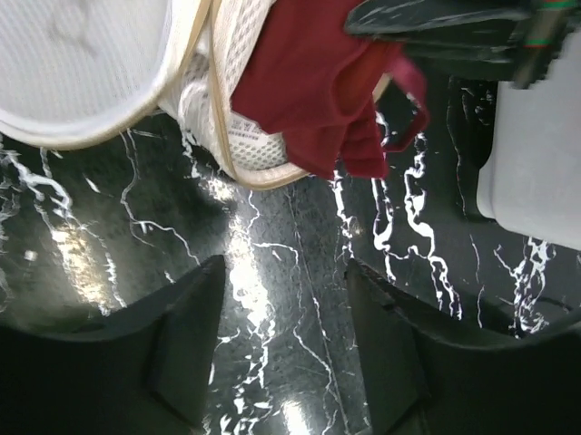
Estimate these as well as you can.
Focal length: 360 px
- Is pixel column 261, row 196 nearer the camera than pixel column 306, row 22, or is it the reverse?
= pixel column 306, row 22
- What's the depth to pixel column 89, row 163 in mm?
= 231
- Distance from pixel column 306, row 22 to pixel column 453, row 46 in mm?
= 74
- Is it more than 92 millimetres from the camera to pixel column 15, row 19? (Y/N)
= Y
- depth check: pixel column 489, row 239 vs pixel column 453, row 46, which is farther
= pixel column 489, row 239
